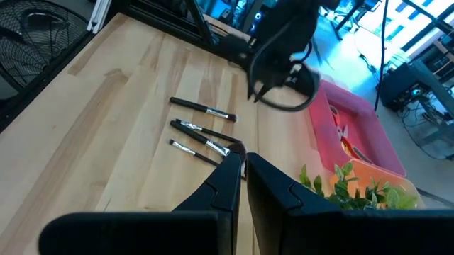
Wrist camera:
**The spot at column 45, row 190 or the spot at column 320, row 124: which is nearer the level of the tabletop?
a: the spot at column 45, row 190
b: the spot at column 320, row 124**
a

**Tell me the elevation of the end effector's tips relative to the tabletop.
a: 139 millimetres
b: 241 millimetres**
b

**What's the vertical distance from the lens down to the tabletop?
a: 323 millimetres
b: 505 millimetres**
a

